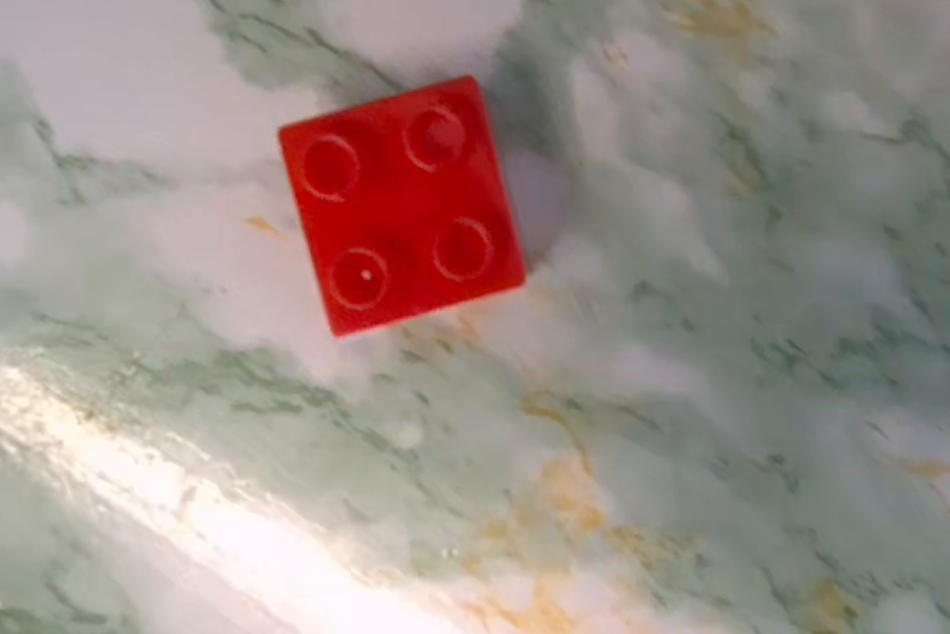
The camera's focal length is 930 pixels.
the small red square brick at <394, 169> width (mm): 32
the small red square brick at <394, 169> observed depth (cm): 14.5
